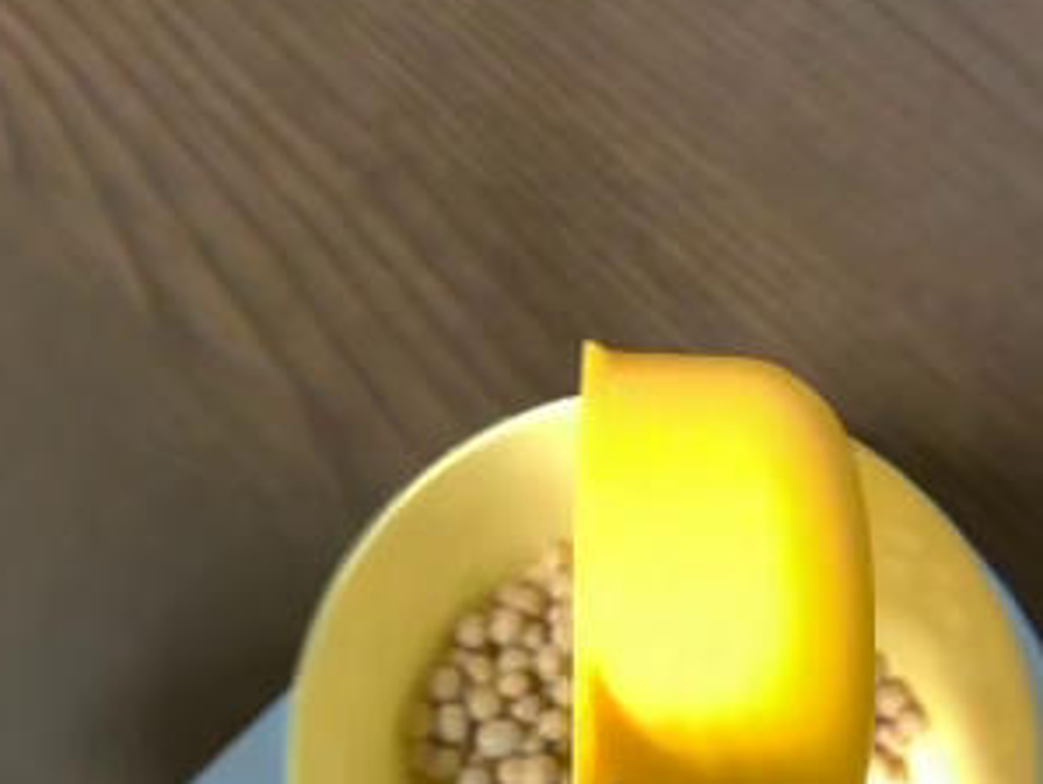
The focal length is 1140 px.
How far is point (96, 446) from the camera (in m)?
0.308
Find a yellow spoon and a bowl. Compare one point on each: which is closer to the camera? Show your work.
Yellow spoon: pixel (719, 488), depth ≈ 10.4 cm
Bowl: pixel (453, 537), depth ≈ 20.9 cm
Compare the depths: 10.4 < 20.9
Closer to the camera: yellow spoon
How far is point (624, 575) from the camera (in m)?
0.101
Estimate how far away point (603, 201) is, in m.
0.306
